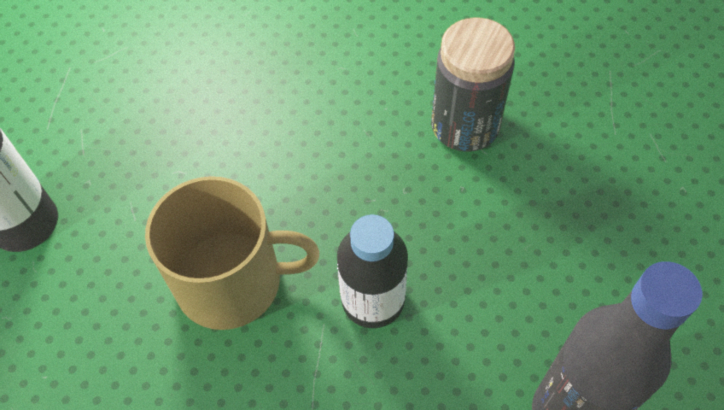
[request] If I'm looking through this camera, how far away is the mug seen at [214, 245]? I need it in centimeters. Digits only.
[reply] 65.8
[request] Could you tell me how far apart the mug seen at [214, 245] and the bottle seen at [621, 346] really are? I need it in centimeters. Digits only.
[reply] 35.8
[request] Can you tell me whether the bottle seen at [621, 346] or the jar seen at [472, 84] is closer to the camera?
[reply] bottle
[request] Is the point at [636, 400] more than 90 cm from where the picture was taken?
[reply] nope
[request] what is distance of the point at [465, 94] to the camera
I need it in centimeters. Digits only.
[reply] 62.9
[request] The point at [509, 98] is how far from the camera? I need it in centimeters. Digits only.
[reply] 73.5
